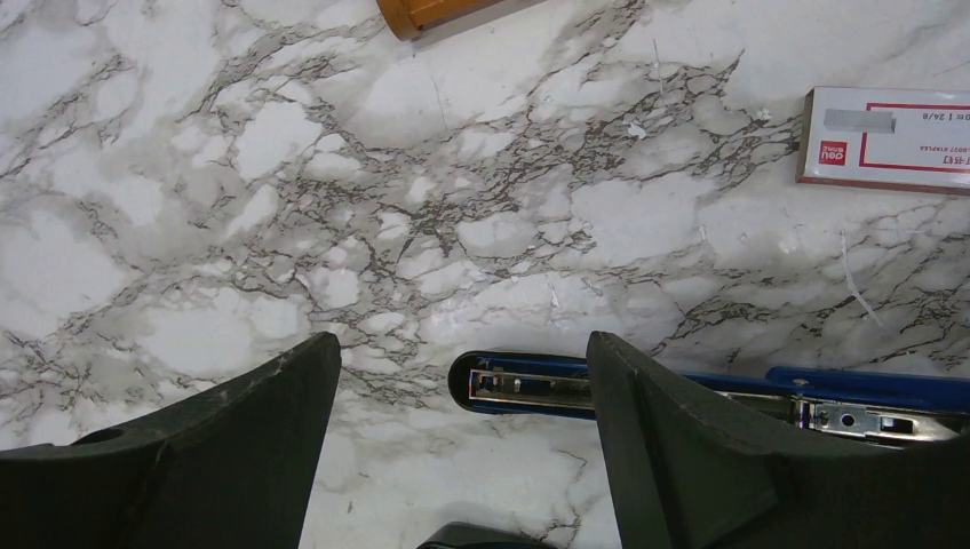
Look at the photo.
* **remaining fingertip advance to the pink-and-white box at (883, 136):** 9 cm.
* **the pink-and-white box left-right offset from the jaws:** Right 17 cm.
